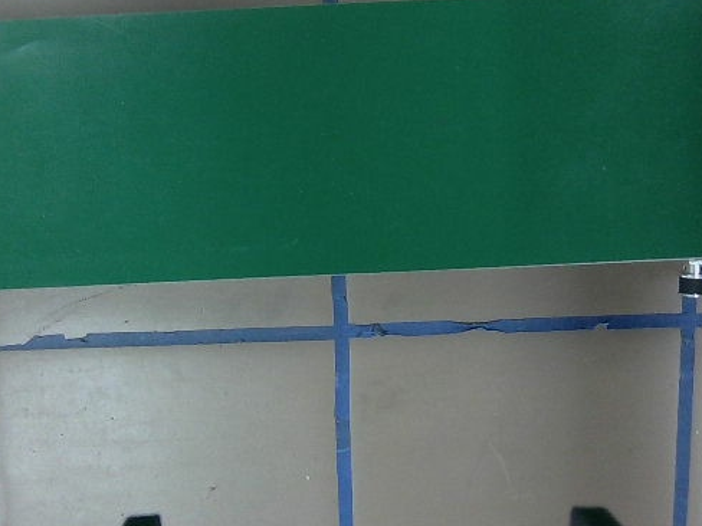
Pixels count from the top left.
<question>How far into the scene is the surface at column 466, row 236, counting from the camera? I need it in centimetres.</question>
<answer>38.4cm</answer>
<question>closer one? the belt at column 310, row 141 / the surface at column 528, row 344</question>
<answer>The belt at column 310, row 141</answer>
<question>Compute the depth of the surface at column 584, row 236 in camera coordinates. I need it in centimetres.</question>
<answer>38.7cm</answer>
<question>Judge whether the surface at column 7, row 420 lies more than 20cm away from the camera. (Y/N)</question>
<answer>Y</answer>
